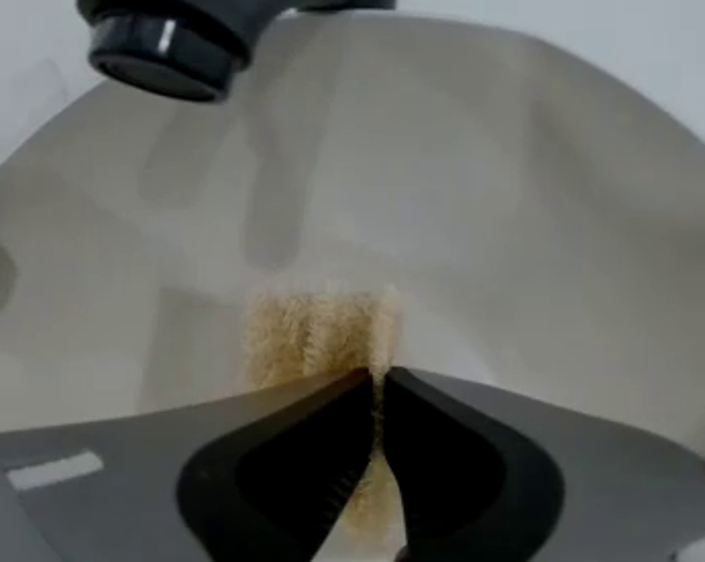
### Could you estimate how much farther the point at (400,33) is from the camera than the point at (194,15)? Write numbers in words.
Two inches.

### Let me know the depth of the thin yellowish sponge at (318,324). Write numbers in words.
Five inches.

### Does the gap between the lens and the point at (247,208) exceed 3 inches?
Yep.

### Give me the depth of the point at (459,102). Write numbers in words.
Four inches.

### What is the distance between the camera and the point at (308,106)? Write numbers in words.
Four inches.

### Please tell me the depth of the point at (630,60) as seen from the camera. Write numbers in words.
Four inches.

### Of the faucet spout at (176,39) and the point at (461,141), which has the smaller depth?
The faucet spout at (176,39).

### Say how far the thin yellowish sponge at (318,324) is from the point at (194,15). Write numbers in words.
Four inches.

